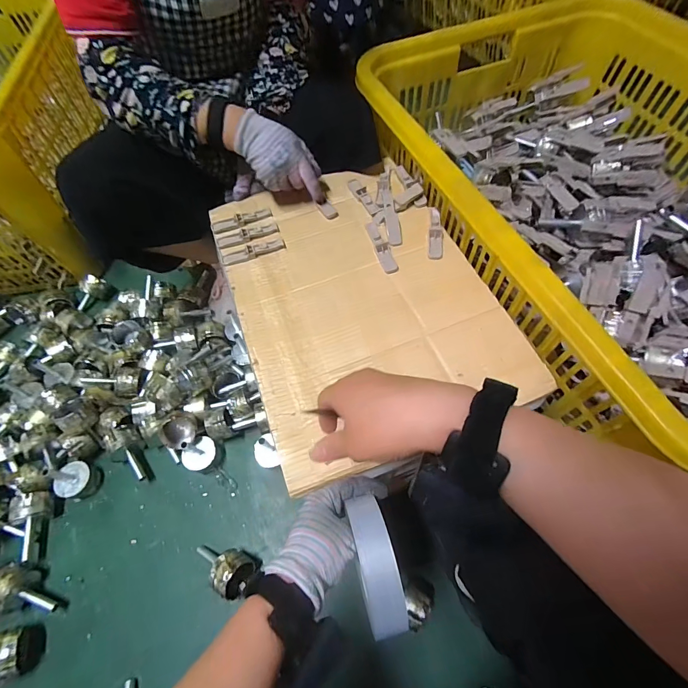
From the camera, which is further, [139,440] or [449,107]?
[449,107]

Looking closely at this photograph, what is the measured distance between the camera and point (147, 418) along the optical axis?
71.1cm

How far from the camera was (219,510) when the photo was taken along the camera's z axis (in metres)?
0.684

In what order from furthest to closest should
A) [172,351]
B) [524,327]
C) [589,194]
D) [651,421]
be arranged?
[172,351], [589,194], [524,327], [651,421]

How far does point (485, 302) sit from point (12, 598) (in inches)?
35.26

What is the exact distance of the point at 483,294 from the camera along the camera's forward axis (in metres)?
0.521

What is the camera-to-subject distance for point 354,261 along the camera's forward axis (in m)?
0.570

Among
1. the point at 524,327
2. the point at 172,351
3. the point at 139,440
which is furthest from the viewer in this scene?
the point at 172,351

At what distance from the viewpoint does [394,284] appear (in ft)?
1.778

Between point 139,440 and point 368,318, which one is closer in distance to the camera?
point 368,318

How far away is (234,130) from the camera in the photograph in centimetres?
54.9

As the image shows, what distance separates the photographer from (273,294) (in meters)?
0.543

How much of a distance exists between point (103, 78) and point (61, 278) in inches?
23.27

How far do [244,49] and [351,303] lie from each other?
0.556m

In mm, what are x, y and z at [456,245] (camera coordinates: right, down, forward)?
(174, -152, 564)

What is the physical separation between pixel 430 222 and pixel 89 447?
2.504ft

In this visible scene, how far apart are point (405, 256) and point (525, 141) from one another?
39.9 cm

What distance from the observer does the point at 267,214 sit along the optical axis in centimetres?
62.1

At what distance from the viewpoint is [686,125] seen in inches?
27.76

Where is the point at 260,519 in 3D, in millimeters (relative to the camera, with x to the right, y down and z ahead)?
(-154, 324, 673)

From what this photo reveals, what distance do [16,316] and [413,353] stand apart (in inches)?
39.92

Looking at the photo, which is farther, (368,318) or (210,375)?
(210,375)

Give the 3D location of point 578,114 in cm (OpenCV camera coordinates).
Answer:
(47.3, -46.4, 73.5)
